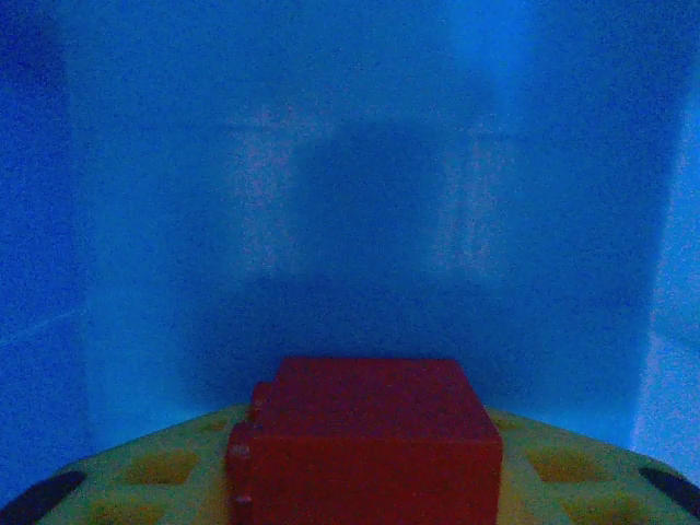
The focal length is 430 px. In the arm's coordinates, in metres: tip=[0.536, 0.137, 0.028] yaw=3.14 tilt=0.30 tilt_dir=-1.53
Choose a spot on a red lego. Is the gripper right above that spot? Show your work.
Red lego: pixel (368, 432)
Where the gripper would land: (357, 425)
Error right in the picture ≈ 0.002 m
Error up in the picture ≈ 0.012 m
Picture right, in the arm's axes = (cos(yaw), sin(yaw)) = (cos(3.14), sin(3.14)) = (-1.000, 0.002)
Picture up, in the arm's axes = (-sin(yaw), cos(yaw)) = (-0.002, -1.000)
Move = error right × picture right + error up × picture up = 0.002 × (-1.000, 0.002) + 0.012 × (-0.002, -1.000) = (-0.002, -0.012) m
Goal = tip + move = (0.536, 0.137) + (-0.002, -0.012) = (0.534, 0.125) m
Length of the move = √((-0.002)² + (-0.012)²) = 0.012 m
Lined up (within 0.02 m)? 0.012 < 0.02, so yes
